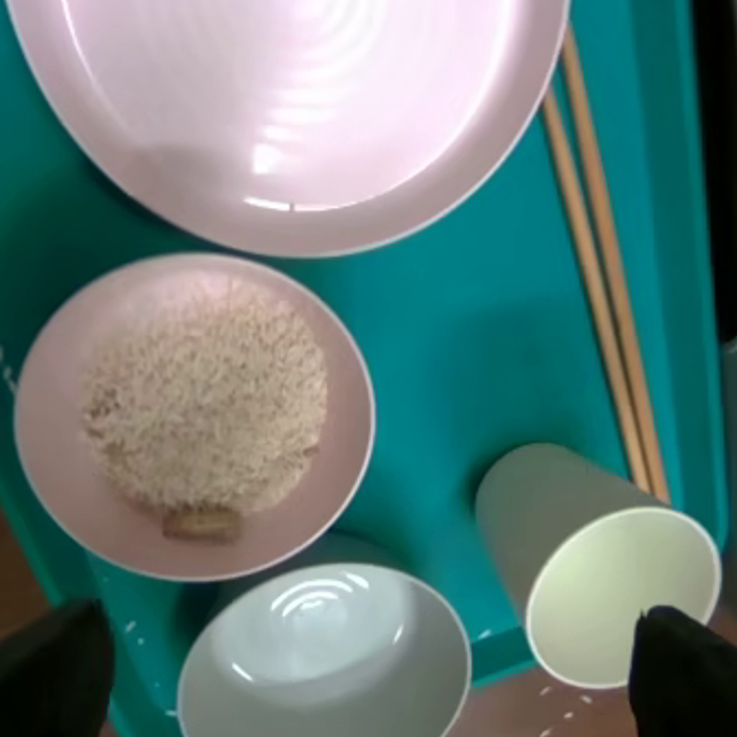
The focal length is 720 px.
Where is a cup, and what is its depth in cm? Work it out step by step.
Position in the image: (599, 553)
Edges: (515, 607), (654, 500)
Size in pixels = √((654 - 515)² + (607 - 500)²) = 175 px
Actual size ≈ 6.1 cm
Depth = focal length · actual size / size in pixels = 720 · 6.1 / 175 = 25.1 cm
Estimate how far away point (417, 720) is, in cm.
31.9
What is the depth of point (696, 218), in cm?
29.3
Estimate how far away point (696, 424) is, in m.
0.332
